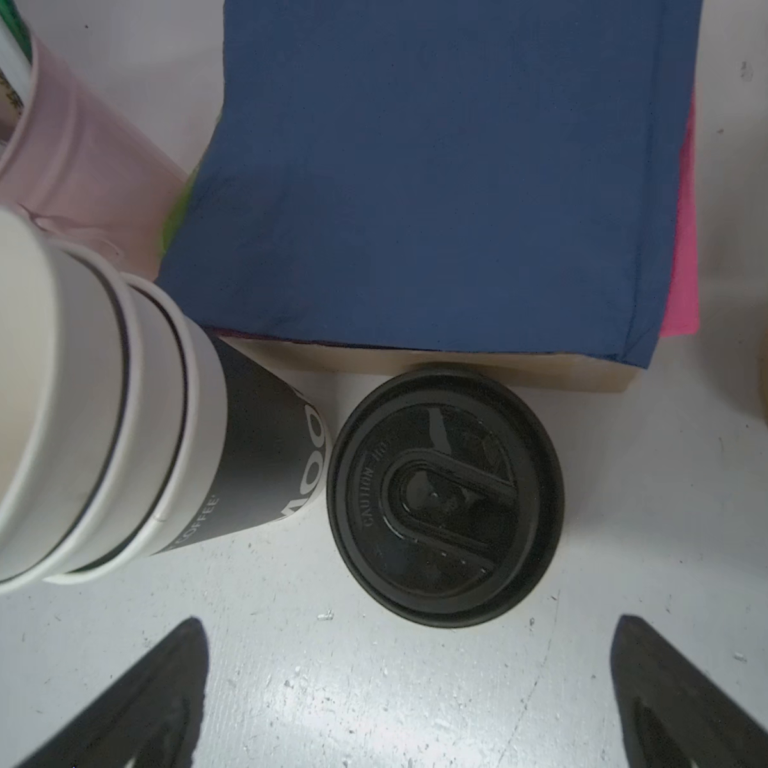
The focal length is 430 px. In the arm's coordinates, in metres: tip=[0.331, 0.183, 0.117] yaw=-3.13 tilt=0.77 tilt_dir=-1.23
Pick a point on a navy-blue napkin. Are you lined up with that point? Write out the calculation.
Navy-blue napkin: pixel (438, 166)
Spot straight below the gripper: (440, 601)
Gap right in the picture ≈ 0.007 m
Gap up in the picture ≈ 0.148 m
Picture right, in the arm's axes = (cos(yaw), sin(yaw)) = (cos(-3.13), sin(-3.13)) = (-1.000, -0.012)
Picture up, in the arm's axes = (-sin(yaw), cos(yaw)) = (0.012, -1.000)
Move = gap right · picture right + gap up · picture up = 0.007 · (-1.000, -0.012) + 0.148 · (0.012, -1.000) = (-0.005, -0.148) m
Goal = tip + move = (0.331, 0.183) + (-0.005, -0.148) = (0.326, 0.035) m
Distance to move = √((-0.005)² + (-0.148)²) = 0.148 m
Lined up (within 0.02 m)? 0.148 ≥ 0.02, so no
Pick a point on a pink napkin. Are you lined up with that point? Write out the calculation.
Pink napkin: pixel (684, 265)
Spot straight below the gripper: (440, 601)
Gap right in the picture ≈ 0.080 m
Gap up in the picture ≈ 0.097 m
Picture right, in the arm's axes = (cos(yaw), sin(yaw)) = (cos(-3.13), sin(-3.13)) = (-1.000, -0.012)
Picture up, in the arm's axes = (-sin(yaw), cos(yaw)) = (0.012, -1.000)
Move = gap right · picture right + gap up · picture up = 0.080 · (-1.000, -0.012) + 0.097 · (0.012, -1.000) = (-0.079, -0.098) m
Goal = tip + move = (0.331, 0.183) + (-0.079, -0.098) = (0.252, 0.085) m
Distance to move = √((-0.079)² + (-0.098)²) = 0.126 m
Lined up (within 0.02 m)? 0.126 ≥ 0.02, so no
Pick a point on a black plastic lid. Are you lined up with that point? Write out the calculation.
Black plastic lid: pixel (446, 495)
Spot straight below the gripper: (440, 601)
Gap right in the picture ≈ 0.003 m
Gap up in the picture ≈ 0.033 m
Picture right, in the arm's axes = (cos(yaw), sin(yaw)) = (cos(-3.13), sin(-3.13)) = (-1.000, -0.012)
Picture up, in the arm's axes = (-sin(yaw), cos(yaw)) = (0.012, -1.000)
Move = gap right · picture right + gap up · picture up = 0.003 · (-1.000, -0.012) + 0.033 · (0.012, -1.000) = (-0.003, -0.033) m
Goal = tip + move = (0.331, 0.183) + (-0.003, -0.033) = (0.328, 0.150) m
Distance to move = √((-0.003)² + (-0.033)²) = 0.033 m
Lined up (within 0.02 m)? 0.033 ≥ 0.02, so no
